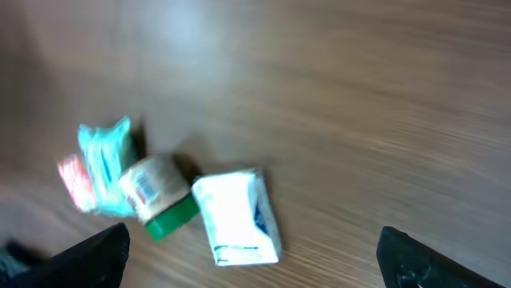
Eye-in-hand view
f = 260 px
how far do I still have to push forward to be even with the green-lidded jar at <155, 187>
16.5cm.
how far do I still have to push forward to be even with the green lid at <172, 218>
15.0cm.
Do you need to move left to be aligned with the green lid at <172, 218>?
Yep.
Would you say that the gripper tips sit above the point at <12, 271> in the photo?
Yep.
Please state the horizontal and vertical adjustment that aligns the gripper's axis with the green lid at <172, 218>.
8.9cm left and 12.1cm down.
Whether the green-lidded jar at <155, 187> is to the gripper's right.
Nope.
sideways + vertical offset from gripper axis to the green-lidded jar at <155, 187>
10.8cm left and 9.1cm down.
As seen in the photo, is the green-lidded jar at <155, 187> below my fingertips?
Nope.
